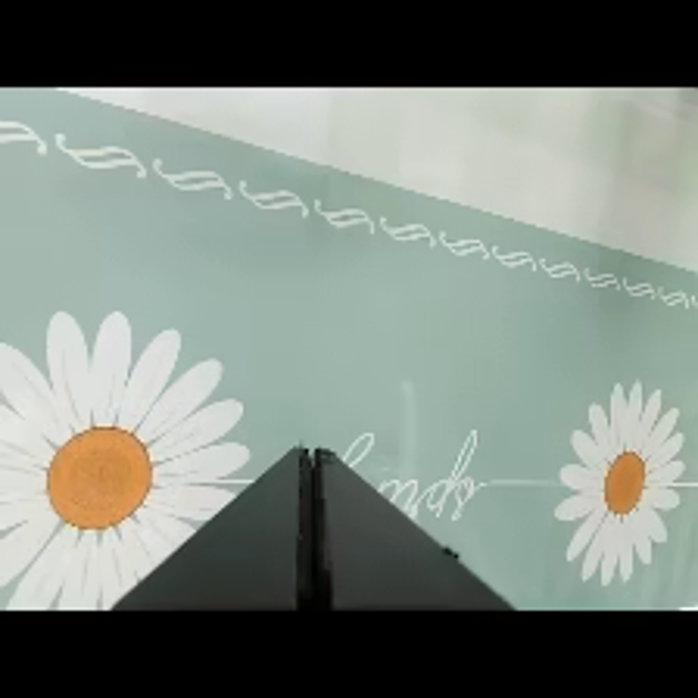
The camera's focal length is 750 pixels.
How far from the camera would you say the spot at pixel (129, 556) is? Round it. 0.28 metres
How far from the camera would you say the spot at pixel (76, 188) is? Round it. 0.26 metres
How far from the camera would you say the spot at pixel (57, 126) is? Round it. 0.25 metres
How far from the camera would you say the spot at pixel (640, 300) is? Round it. 0.43 metres
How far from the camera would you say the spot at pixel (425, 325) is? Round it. 0.35 metres
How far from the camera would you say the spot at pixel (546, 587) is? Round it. 0.41 metres
